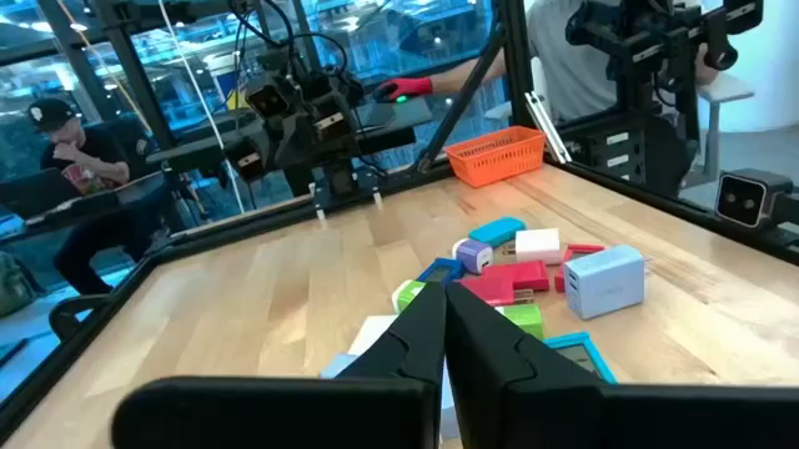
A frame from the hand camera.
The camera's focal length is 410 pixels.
Prompt: Compared with the jaws, is the red plastic block @ (526, 273) on the left or the right?
Response: right

Prompt: Forward distance along the gripper's axis, fingertips to the red plastic block @ (526, 273)? Give it in mm.
Response: 259

